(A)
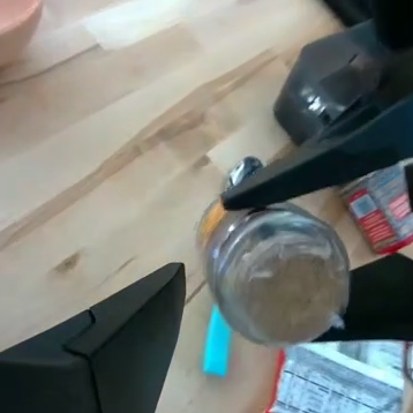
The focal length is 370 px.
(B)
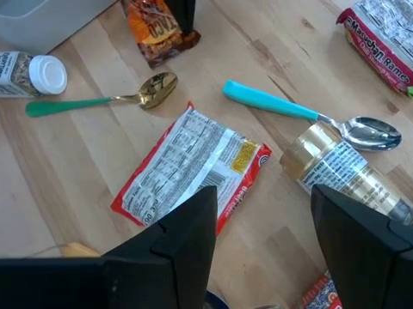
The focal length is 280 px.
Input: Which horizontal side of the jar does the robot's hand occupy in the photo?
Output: Right
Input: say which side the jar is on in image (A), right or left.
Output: Right
